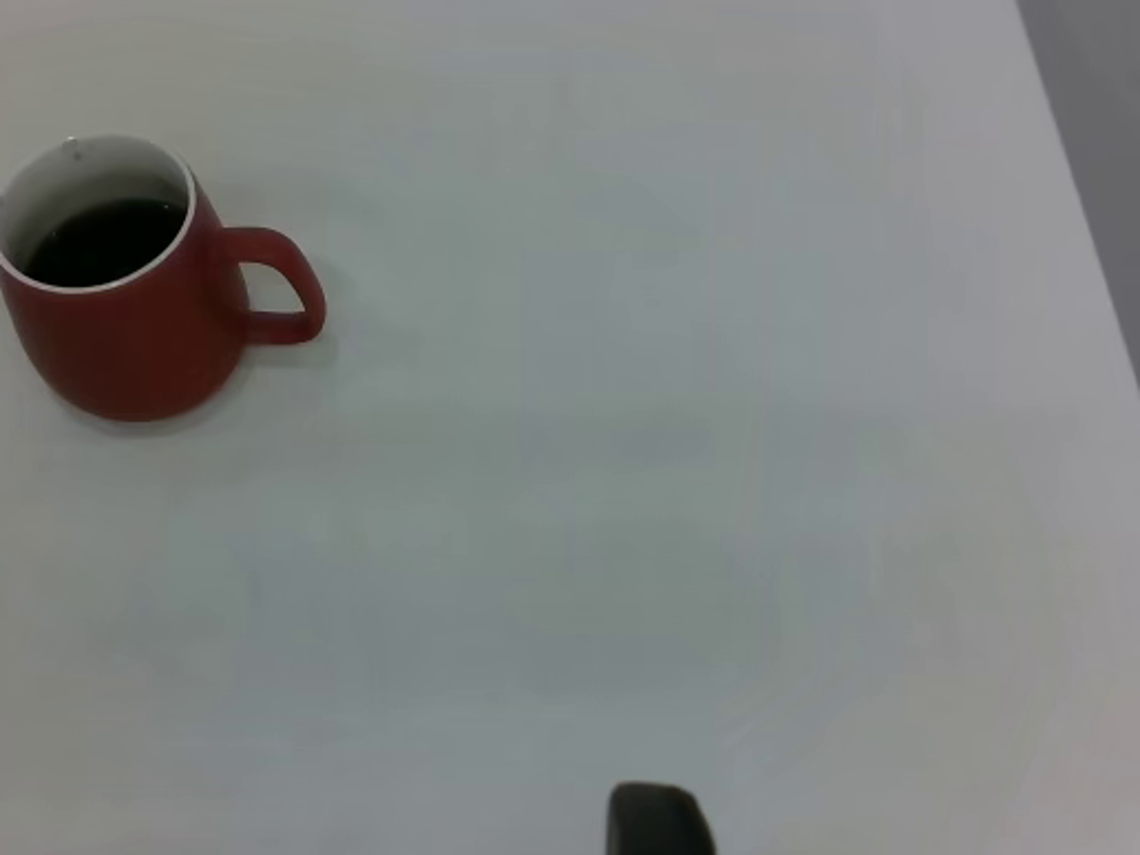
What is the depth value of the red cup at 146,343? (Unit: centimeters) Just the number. 53.3
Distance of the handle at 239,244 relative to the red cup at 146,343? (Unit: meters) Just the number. 0.057
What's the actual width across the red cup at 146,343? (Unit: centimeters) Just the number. 9.3
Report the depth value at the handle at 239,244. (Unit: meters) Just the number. 0.547
